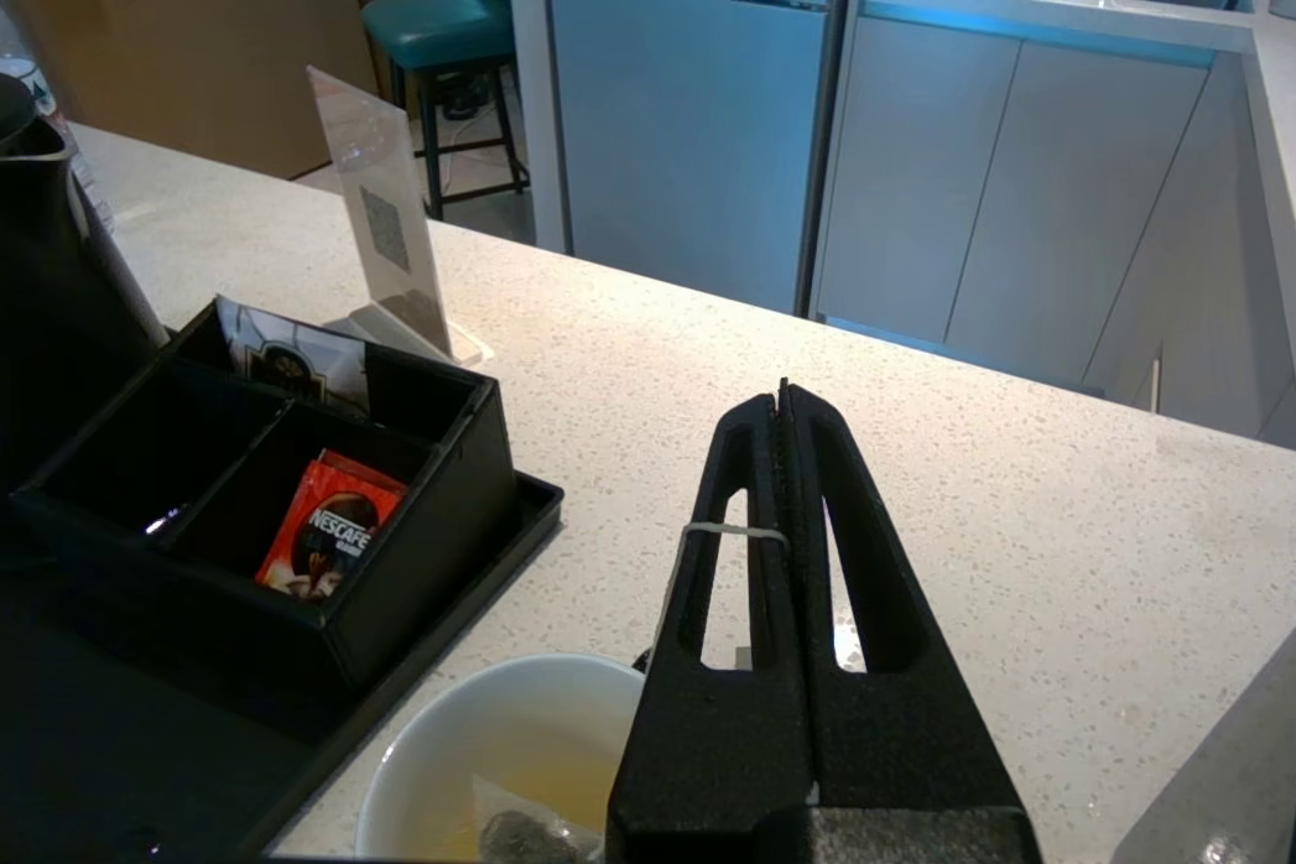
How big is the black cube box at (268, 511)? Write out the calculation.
True size ≈ 17.1 cm
Edges: (142, 638), (421, 359)
Size in pixels = √((421 − 142)² + (638 − 359)²) = 395 px
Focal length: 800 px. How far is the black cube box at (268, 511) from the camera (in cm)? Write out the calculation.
Depth = focal length × true size ÷ size in pixels = 800 × 17.1 ÷ 395 = 34.6 cm
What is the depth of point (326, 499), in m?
0.341
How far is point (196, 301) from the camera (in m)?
0.549
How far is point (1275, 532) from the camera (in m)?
0.410
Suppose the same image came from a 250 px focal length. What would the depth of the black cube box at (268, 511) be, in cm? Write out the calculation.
Depth = focal length × true size ÷ size in pixels = 250 × 17.1 ÷ 395 = 10.8 cm
